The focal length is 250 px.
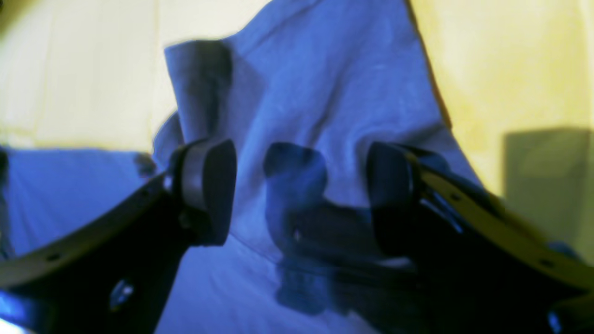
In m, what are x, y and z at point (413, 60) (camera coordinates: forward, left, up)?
(0.110, -0.050, 0.047)

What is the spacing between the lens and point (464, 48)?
0.105 metres

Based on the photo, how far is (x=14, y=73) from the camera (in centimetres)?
32.2

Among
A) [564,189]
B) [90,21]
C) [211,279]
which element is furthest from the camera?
[90,21]

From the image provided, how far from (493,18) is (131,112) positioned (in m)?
0.242

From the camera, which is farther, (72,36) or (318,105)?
(72,36)

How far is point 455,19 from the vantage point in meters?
0.107

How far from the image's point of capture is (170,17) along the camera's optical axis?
0.187 metres

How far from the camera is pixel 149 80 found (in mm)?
198

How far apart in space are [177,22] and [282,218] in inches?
6.51

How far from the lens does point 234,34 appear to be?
0.468ft

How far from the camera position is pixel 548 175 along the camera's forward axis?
0.307 ft

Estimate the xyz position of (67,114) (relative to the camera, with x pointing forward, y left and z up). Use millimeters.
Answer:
(255, 233, 54)

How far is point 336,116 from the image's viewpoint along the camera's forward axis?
0.114 metres

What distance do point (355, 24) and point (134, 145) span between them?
0.601 ft

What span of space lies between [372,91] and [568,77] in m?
0.069

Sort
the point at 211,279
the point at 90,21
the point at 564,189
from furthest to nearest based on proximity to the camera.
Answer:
the point at 90,21
the point at 211,279
the point at 564,189

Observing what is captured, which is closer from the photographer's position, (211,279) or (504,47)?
(504,47)

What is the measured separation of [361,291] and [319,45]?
110mm

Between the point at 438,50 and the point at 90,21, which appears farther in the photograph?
the point at 90,21

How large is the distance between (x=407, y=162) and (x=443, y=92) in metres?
0.050

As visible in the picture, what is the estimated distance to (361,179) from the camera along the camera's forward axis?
10.9 cm

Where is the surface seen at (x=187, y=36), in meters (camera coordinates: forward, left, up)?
(0.179, 0.078, 0.093)
